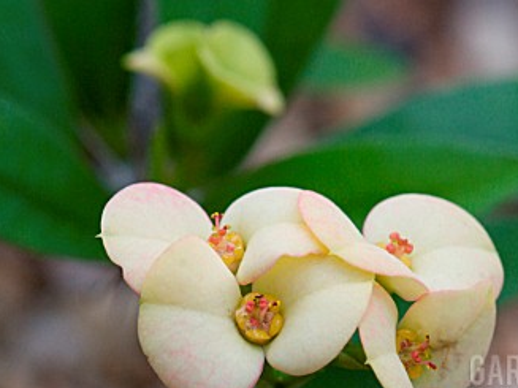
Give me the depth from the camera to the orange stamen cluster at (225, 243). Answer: 6.9in
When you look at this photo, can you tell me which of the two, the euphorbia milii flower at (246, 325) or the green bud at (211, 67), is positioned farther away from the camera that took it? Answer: the green bud
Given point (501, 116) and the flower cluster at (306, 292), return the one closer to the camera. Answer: the flower cluster at (306, 292)
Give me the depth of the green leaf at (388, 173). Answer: 8.9in
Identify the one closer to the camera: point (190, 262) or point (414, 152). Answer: point (190, 262)
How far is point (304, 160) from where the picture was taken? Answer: 8.9in
